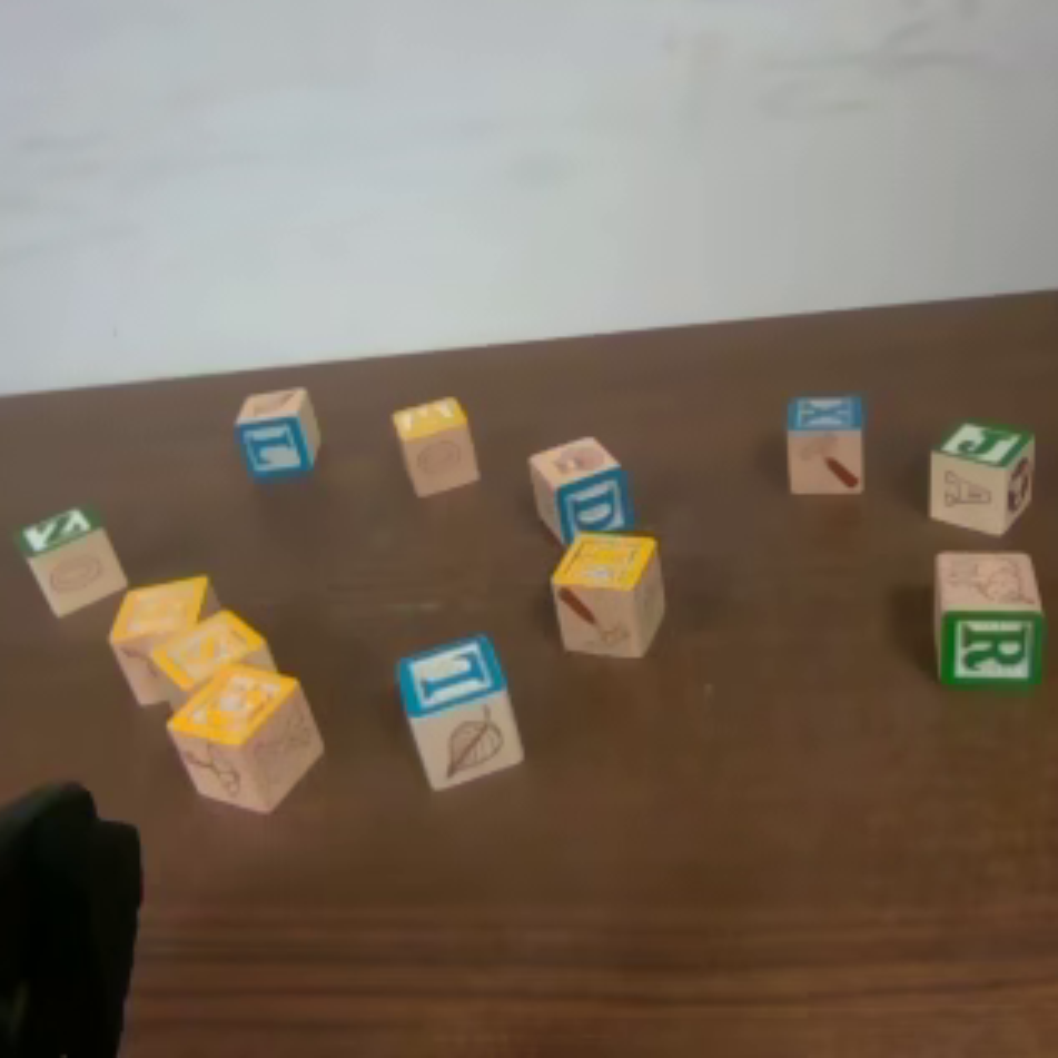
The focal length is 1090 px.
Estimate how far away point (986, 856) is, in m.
0.288
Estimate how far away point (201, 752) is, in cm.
33.1
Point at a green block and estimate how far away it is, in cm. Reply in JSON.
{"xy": [992, 639], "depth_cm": 33.3}
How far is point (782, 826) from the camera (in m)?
0.305
